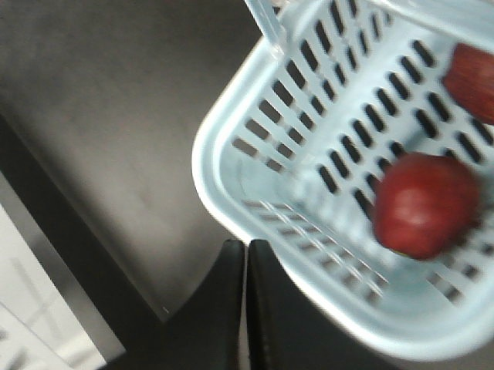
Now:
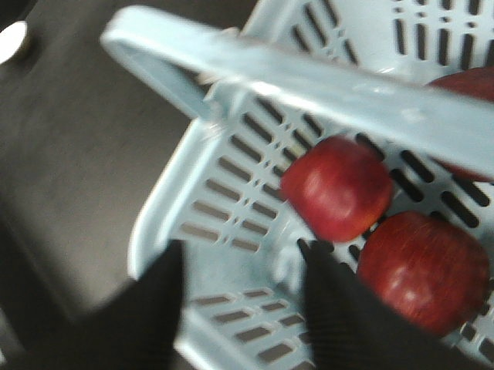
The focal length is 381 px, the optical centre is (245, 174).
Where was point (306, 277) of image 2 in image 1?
on the gripper
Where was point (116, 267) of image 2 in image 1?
[142, 189]
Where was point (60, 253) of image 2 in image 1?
[85, 173]
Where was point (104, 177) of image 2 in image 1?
[129, 103]
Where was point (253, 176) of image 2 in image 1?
[294, 104]
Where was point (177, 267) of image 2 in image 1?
on the gripper
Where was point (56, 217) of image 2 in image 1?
[80, 139]
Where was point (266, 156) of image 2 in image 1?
[309, 86]
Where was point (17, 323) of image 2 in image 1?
[47, 233]
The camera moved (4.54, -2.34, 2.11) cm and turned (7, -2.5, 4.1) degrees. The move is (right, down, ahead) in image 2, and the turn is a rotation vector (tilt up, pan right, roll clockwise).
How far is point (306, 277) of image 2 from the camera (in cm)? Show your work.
In image 1: it moves with the camera, so can't triangulate
Estimated depth ≈ 11.9 cm
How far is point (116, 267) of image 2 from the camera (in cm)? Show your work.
In image 1: (142, 189)
Lens distortion: small
With the camera's turn undone = (142, 189) rotated by (-7, 2.5, -4.1) degrees = (161, 242)
Parallax in x = 161 - 116 = 45 px
Pixels from centre = 161 - 245 = -84 px
Depth = (focal length * move right - pixels from centre * move ahead) / parallax = (381 * 4.54 - (-84) * 2.11) / 45 = (1729.74 - (-177.24)) / 45 = 1906.98 / 45 = 42.4 cm
